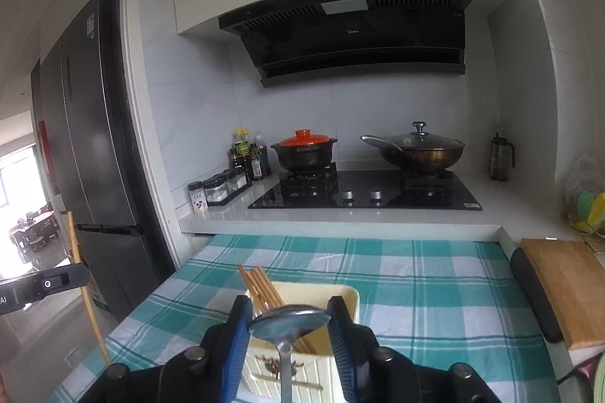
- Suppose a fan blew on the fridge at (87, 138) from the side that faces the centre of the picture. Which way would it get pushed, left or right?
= left
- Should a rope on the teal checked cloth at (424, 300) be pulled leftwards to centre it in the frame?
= yes
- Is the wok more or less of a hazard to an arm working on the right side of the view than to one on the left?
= more
